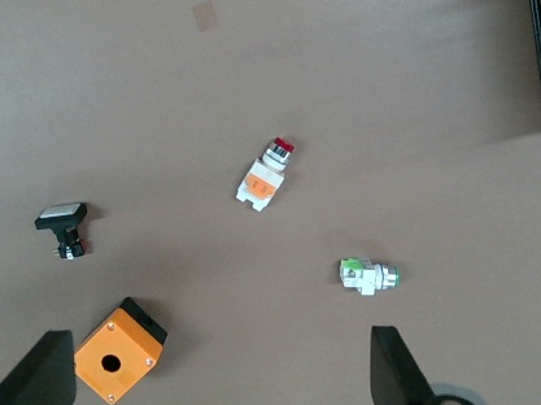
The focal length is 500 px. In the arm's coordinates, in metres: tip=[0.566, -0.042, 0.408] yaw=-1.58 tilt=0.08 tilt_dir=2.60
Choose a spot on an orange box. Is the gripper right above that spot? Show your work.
Orange box: at (121, 351)
Going straight down, the gripper lands at: (263, 145)
Gap right in the image: about -0.161 m
Gap up in the image: about -0.219 m
Image right, in the arm's axes = (cos(yaw), sin(yaw)) = (cos(-1.58), sin(-1.58)) = (-0.009, -1.000)
Image up, in the arm's axes = (-sin(yaw), cos(yaw)) = (1.000, -0.009)
Move = gap right * image right + gap up * image up = -0.161 * (-0.009, -1.000) + (-0.219) * (1.000, -0.009) = (-0.218, 0.163) m
New position = tip + move = (0.566, -0.042) + (-0.218, 0.163) = (0.348, 0.121) m
Length of the move = sqrt((-0.218)^2 + 0.163^2) = 0.272 m
Lined up (within 0.02 m)? 0.272 >= 0.02, so no
